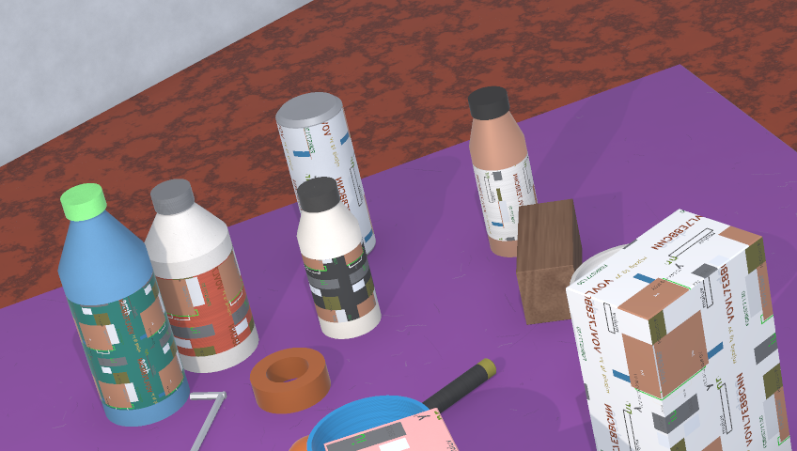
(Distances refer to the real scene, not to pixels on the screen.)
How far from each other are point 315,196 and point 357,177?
0.413 ft

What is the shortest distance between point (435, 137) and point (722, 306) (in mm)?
2429

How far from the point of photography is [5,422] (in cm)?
156.4

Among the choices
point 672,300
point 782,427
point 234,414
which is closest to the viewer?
point 672,300

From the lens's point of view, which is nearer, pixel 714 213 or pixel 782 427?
pixel 782 427

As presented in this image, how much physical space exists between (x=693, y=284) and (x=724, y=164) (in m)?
0.46

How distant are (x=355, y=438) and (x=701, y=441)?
23.3 cm

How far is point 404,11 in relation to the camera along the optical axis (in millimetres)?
4160

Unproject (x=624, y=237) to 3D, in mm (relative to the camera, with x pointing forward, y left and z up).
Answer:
(1612, -175, -9)

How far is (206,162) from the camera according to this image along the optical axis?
12.360ft

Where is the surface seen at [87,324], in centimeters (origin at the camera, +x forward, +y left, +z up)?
(148.4, 22.1, -7.1)

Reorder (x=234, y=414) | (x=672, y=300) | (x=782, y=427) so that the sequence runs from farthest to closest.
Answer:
(x=234, y=414) > (x=782, y=427) > (x=672, y=300)

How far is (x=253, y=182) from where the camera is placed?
366.1cm

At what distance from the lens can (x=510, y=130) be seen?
1575 millimetres

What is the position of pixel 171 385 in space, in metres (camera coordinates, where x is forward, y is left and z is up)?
(1.520, 0.165, -0.117)

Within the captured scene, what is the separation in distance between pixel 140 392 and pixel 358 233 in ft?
0.65

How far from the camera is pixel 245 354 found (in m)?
1.57

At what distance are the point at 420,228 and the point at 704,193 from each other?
22.9cm

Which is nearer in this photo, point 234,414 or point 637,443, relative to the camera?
point 637,443

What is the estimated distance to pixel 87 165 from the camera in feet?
12.64

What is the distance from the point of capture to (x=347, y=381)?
151.7cm

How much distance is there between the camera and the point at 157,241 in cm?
152.5
